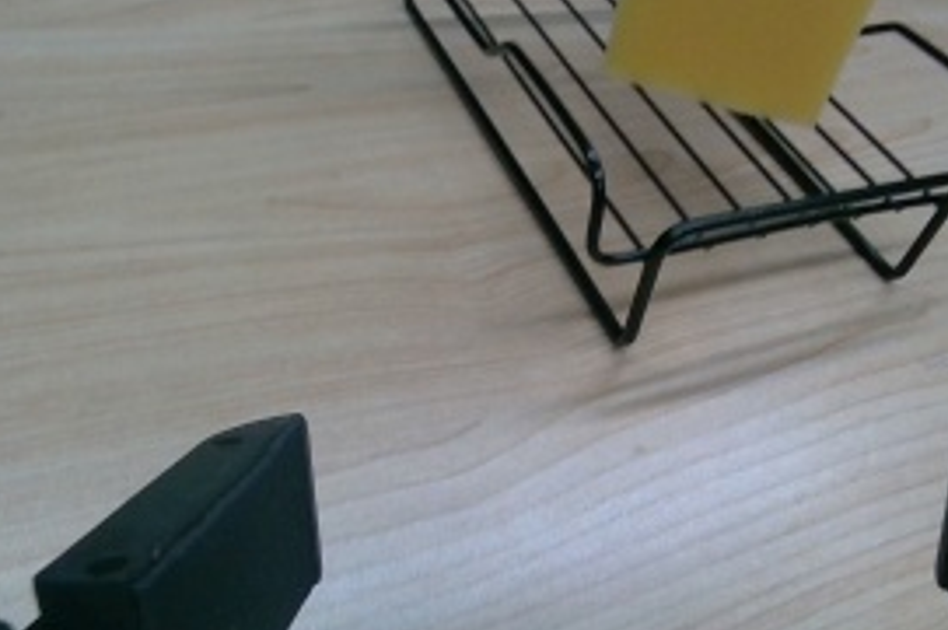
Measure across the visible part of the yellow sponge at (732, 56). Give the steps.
Actual size ≈ 6.8 cm
Endpoints: (610, 56), (844, 56)
Size in the image = 844 − 610 = 234 px
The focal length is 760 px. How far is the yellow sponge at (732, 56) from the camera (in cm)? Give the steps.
Depth = focal length × actual size / size in the image = 760 × 6.8 / 234 = 22.1 cm
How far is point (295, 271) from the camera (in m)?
0.214
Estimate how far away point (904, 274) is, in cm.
25.2
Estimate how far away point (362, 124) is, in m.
0.258
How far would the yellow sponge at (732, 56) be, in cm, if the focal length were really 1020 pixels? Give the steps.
Depth = focal length × actual size / size in the image = 1020 × 6.8 / 234 = 29.6 cm
